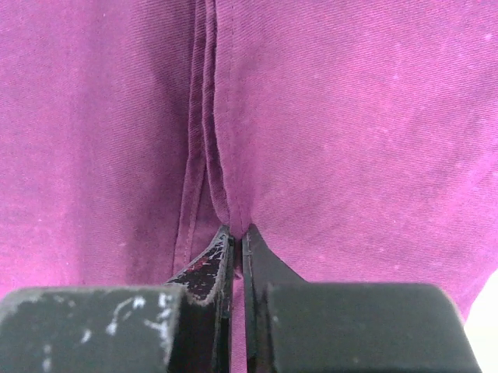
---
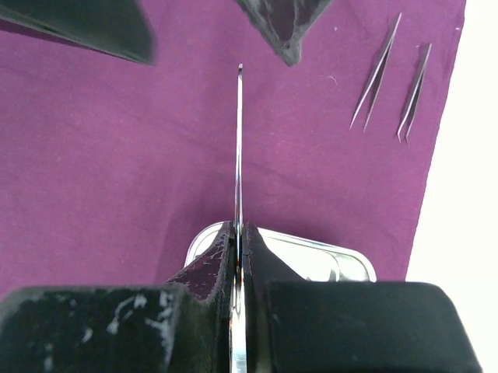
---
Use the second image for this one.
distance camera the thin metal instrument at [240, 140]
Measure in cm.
27.1
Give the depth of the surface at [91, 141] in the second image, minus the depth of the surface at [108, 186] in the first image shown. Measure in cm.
10.9
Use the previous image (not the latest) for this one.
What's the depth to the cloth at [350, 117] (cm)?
12.5
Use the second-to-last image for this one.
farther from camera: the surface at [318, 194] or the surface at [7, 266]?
surface at [7, 266]
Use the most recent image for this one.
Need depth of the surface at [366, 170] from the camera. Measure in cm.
30.9
